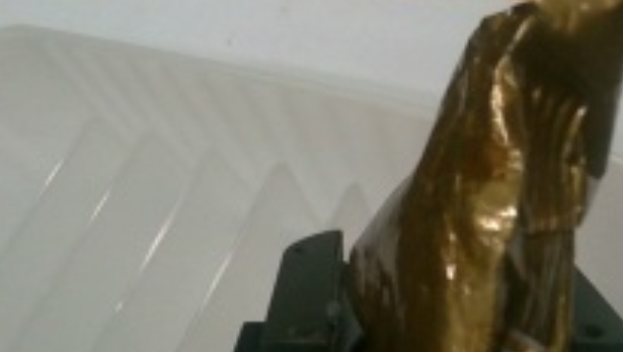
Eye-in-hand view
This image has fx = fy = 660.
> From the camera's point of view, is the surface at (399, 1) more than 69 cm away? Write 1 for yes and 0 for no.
0
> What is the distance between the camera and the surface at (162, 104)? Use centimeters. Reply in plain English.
The surface at (162, 104) sits about 22.7 cm away.
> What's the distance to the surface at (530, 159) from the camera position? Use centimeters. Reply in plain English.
Roughly 6.9 cm.
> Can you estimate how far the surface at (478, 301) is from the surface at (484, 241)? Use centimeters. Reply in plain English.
Roughly 0.6 cm in a straight line.
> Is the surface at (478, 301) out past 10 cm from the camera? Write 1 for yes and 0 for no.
0
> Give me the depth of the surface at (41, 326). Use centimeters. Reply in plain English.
The surface at (41, 326) sits about 21.8 cm away.
